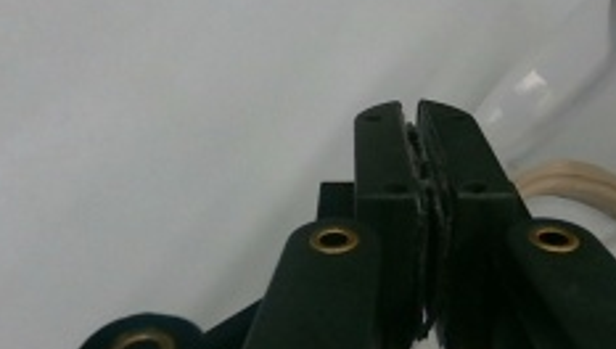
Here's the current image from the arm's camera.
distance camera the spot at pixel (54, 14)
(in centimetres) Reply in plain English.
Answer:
That's 28.8 cm.
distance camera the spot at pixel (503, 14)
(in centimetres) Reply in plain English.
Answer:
That's 35.4 cm.
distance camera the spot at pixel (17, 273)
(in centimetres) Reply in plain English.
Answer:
That's 21.4 cm.
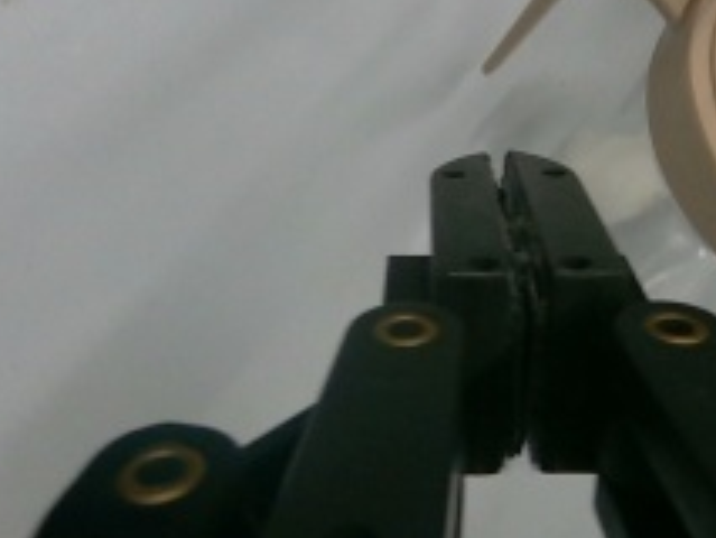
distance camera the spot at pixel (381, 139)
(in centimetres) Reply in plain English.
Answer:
That's 21.7 cm.
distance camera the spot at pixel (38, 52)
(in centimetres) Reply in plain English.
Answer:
That's 20.9 cm.
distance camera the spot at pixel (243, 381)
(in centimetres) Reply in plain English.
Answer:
That's 19.3 cm.
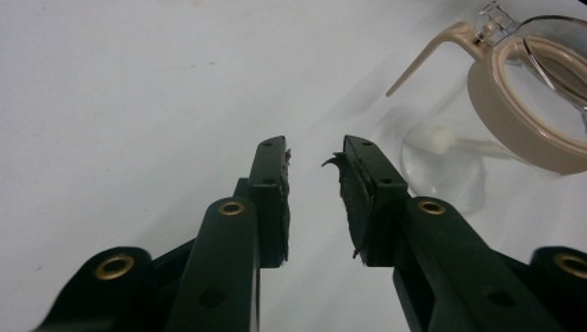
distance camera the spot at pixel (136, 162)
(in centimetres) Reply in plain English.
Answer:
That's 18.4 cm.
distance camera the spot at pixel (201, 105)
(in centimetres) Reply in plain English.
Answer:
That's 21.2 cm.
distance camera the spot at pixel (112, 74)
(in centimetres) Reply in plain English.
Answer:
That's 20.9 cm.
